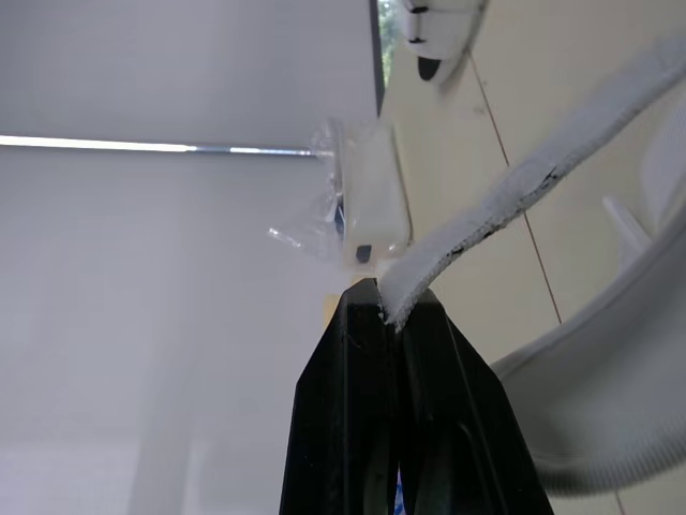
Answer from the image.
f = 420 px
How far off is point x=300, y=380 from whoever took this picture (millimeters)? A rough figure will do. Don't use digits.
sixty-five millimetres

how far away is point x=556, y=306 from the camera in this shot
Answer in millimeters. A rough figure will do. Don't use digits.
two hundred fifty-eight millimetres

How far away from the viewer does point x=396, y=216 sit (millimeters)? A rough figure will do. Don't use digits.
five hundred sixty-one millimetres

